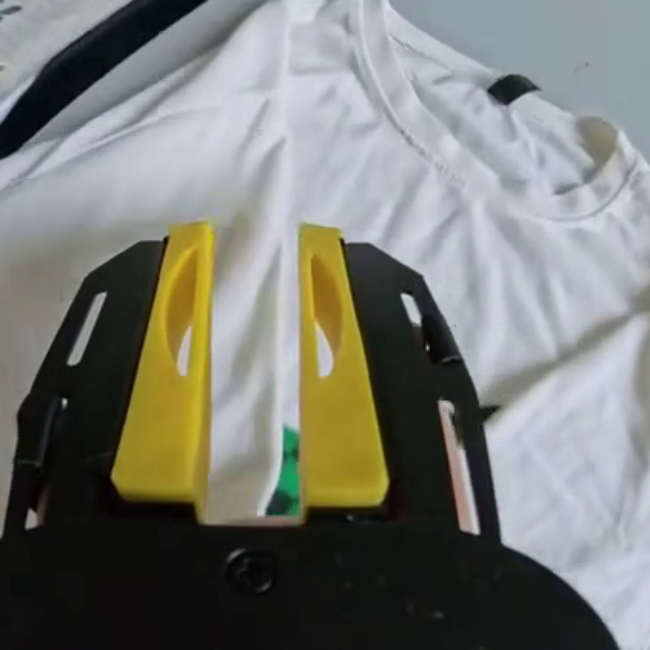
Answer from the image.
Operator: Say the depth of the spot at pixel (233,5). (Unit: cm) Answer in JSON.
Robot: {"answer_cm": 31.0}
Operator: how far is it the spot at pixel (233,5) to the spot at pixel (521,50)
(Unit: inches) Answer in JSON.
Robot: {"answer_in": 10.9}
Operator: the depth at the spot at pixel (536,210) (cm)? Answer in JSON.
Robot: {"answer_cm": 28.3}
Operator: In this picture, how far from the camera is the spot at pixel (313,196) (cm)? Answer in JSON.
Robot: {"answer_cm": 27.1}
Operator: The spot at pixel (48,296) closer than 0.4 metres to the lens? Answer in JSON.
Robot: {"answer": true}
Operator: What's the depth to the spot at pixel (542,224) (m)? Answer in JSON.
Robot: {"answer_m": 0.281}
